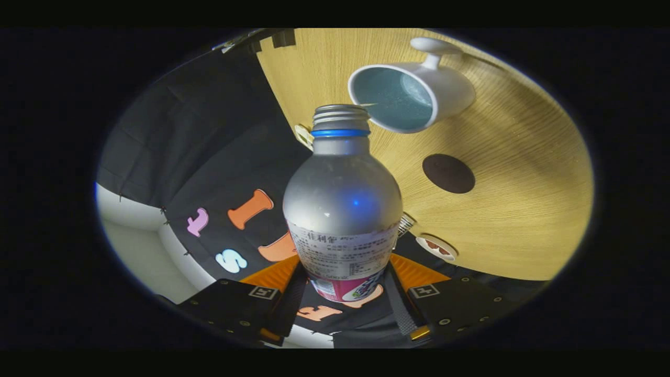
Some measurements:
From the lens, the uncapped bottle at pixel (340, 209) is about 2.8 in away.
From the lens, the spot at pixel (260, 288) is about 2.8 in away.
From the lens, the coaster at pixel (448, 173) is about 7.9 in away.
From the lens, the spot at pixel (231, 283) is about 2.8 in away.
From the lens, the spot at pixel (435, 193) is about 10.5 in away.
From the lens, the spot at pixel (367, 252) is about 3.2 in away.
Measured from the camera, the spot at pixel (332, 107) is 2.8 in away.
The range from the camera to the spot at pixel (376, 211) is 2.9 in.
